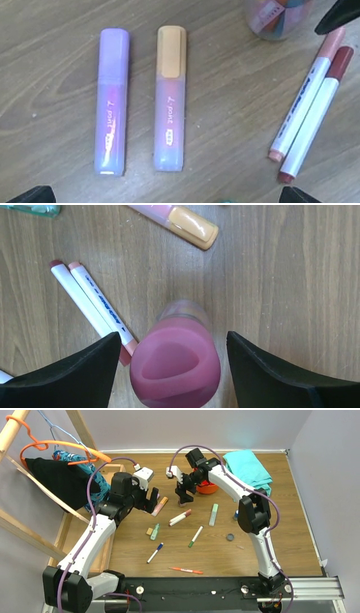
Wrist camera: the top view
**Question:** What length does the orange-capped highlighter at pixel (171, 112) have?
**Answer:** about 11.6 cm

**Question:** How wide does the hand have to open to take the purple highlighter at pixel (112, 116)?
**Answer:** about 2.4 cm

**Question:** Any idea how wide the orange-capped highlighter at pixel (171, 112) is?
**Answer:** about 2.3 cm

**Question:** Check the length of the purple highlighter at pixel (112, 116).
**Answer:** about 11.6 cm

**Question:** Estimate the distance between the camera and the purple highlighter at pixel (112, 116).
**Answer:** about 31.8 cm

